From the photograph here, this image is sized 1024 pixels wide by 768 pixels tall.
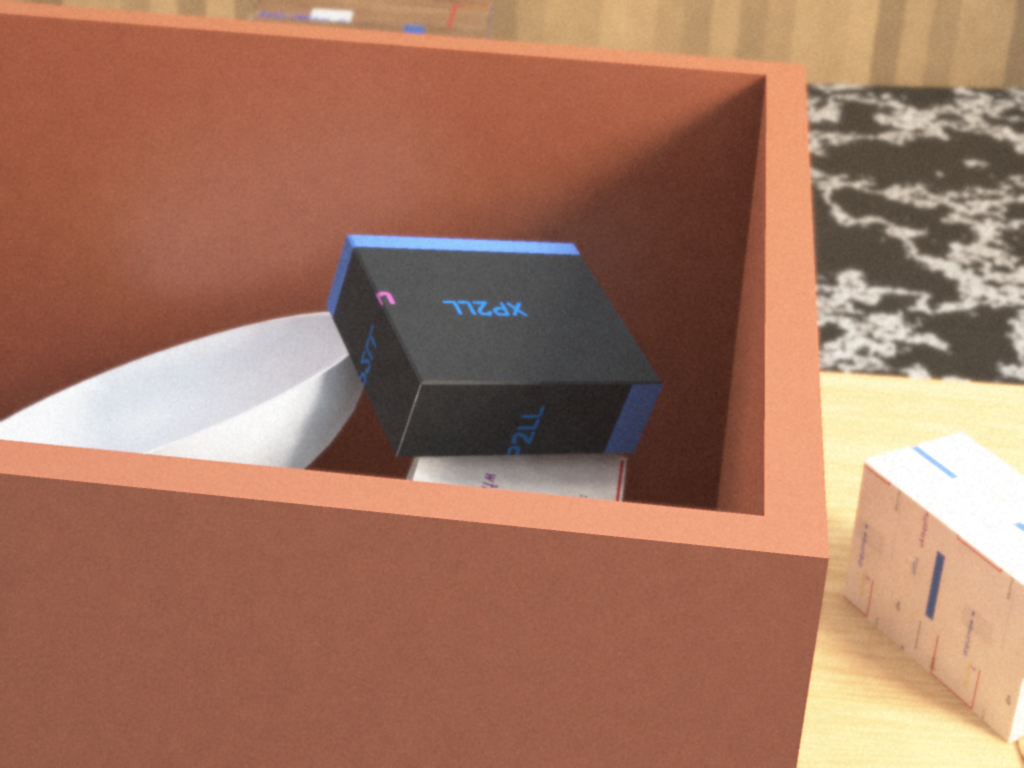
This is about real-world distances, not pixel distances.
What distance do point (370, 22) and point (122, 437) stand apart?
1.804 meters

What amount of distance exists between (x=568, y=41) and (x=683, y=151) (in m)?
2.547

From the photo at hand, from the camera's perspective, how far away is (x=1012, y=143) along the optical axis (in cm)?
299.0

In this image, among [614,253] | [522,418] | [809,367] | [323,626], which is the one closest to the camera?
[323,626]

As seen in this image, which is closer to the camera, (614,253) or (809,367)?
(809,367)

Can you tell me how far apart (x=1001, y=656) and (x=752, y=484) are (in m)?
0.247

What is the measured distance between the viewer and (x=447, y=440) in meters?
0.546

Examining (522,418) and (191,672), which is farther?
(522,418)

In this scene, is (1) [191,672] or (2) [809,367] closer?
(1) [191,672]

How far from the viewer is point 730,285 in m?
0.664

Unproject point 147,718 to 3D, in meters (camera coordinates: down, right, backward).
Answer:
(0.077, -0.083, -0.419)

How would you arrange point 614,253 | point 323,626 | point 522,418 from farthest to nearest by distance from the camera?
point 614,253
point 522,418
point 323,626

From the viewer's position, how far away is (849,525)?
2.565ft

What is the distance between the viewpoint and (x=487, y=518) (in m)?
0.383

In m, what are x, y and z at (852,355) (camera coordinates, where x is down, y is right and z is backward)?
(-0.036, 0.435, -2.335)

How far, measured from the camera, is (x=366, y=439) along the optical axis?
716 millimetres

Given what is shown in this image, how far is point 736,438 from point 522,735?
19.6 cm

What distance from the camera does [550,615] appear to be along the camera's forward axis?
0.391 m

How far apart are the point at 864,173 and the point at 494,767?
253.9 cm

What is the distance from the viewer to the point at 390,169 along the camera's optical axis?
0.658 meters

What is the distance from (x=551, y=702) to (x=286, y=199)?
314 mm

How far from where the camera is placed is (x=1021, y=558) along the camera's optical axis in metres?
0.649

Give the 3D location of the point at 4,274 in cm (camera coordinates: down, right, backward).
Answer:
(-4.2, -19.4, -69.9)
